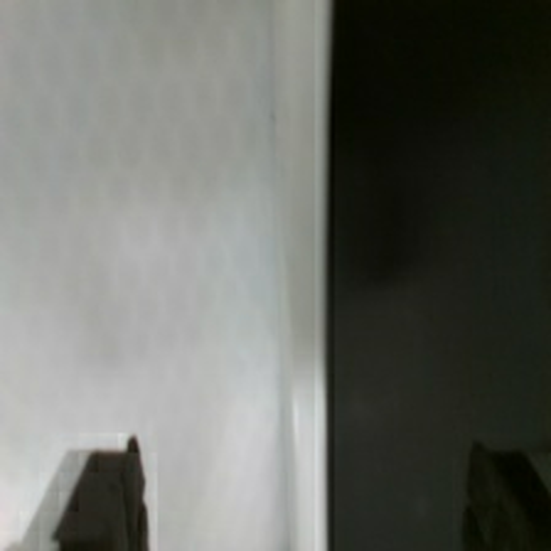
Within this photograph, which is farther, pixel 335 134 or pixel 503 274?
pixel 503 274

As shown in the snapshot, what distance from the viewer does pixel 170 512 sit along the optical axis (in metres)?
0.108

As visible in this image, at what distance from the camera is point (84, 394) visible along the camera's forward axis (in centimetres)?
9.7

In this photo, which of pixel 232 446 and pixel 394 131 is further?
pixel 232 446

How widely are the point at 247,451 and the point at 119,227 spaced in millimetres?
47

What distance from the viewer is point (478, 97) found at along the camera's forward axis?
0.321 feet

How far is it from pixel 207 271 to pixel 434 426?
62 mm

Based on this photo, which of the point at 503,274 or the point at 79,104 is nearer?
the point at 79,104

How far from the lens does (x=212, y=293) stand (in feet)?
0.312

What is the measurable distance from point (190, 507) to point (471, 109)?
0.311ft

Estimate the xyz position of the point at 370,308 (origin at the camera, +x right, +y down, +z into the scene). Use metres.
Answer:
(0.021, 0.005, 0.092)

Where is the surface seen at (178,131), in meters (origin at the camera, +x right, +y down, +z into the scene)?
(-0.022, -0.017, 0.086)

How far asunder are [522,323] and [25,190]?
0.427ft

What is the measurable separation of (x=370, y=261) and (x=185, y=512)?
0.210 feet

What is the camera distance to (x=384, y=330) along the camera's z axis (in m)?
0.094

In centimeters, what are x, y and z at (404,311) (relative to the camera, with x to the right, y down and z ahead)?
(3.0, 0.5, 9.3)

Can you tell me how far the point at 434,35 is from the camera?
0.093 metres

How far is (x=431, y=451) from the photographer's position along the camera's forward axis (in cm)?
10.3

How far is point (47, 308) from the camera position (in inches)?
3.60

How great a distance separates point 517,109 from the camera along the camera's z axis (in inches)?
3.93
